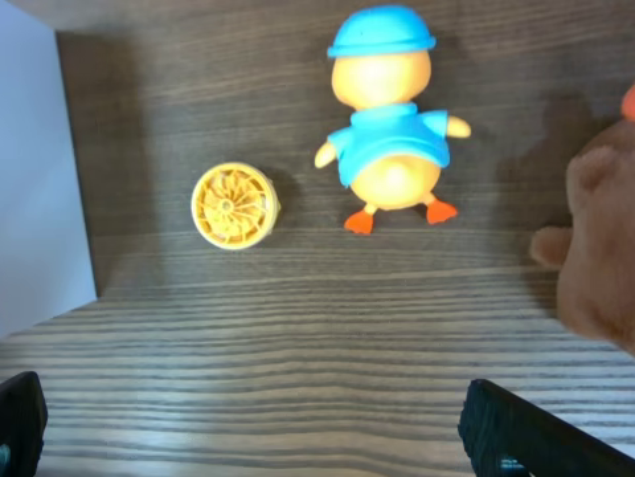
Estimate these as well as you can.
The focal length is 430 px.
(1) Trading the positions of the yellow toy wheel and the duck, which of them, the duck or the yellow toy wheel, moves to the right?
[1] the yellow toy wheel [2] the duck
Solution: 1
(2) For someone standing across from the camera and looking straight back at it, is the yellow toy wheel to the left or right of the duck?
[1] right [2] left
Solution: 1
